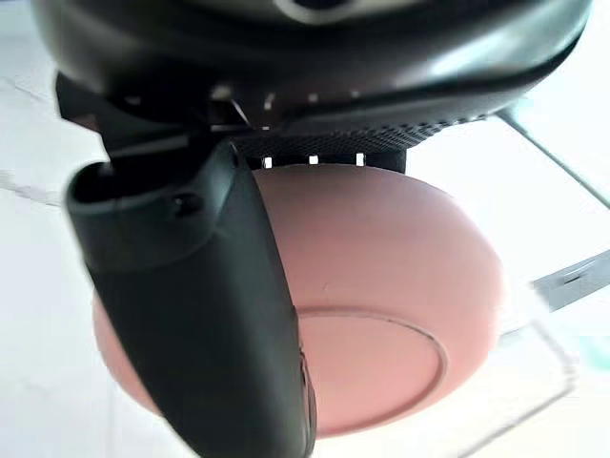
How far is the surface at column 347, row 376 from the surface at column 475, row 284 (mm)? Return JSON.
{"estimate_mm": 60}
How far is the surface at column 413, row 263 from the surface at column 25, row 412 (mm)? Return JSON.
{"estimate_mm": 635}
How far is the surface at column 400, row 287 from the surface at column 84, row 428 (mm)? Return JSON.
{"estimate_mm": 575}
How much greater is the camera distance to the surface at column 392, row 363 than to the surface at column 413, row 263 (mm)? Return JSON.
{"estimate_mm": 25}
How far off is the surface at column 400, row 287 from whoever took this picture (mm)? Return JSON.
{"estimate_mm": 81}
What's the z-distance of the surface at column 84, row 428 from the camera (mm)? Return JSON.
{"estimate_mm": 425}
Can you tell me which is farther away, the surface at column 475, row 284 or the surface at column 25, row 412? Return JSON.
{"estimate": "surface at column 25, row 412"}
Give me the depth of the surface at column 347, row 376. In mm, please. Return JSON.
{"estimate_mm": 115}
